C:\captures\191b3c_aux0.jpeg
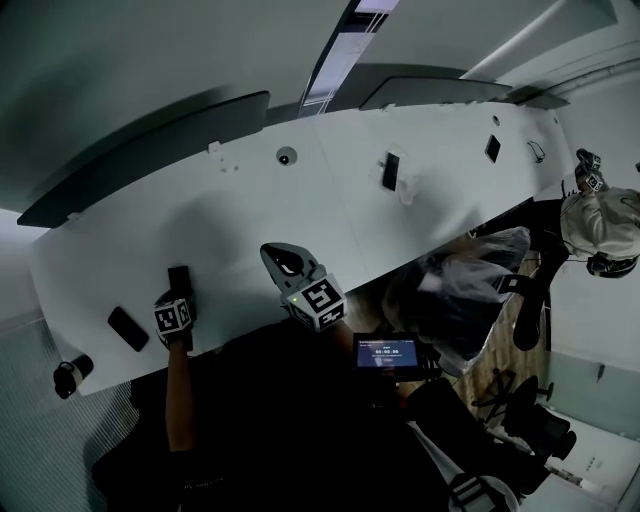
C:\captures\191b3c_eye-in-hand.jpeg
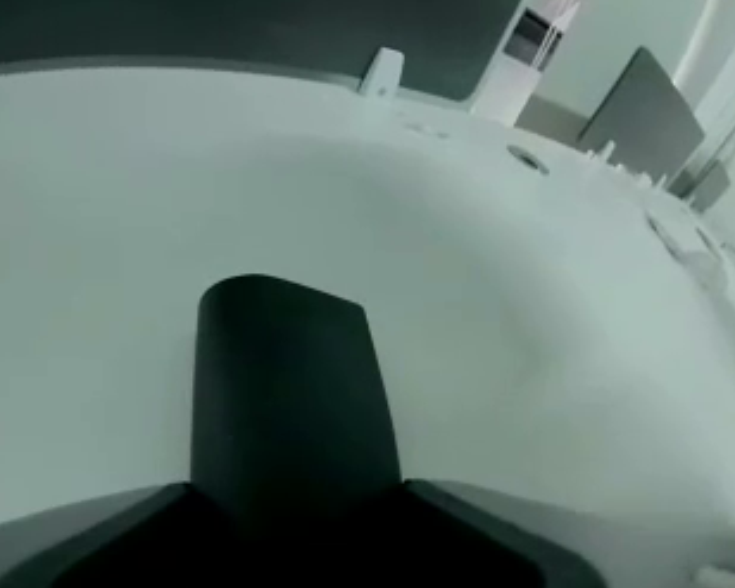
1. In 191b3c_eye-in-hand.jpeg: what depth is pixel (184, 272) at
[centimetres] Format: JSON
{"result_cm": 15.4}
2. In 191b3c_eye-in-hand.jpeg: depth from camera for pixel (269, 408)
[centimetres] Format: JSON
{"result_cm": 10.2}
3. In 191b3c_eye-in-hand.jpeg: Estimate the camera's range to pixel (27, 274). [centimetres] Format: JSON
{"result_cm": 11.8}
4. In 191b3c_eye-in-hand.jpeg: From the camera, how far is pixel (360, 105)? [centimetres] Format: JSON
{"result_cm": 36.8}
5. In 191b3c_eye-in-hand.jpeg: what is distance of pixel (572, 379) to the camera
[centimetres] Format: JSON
{"result_cm": 21.7}
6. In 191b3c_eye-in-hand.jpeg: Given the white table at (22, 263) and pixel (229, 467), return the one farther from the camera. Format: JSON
{"result": "white table at (22, 263)"}
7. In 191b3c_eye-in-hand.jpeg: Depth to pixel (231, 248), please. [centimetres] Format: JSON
{"result_cm": 17.4}
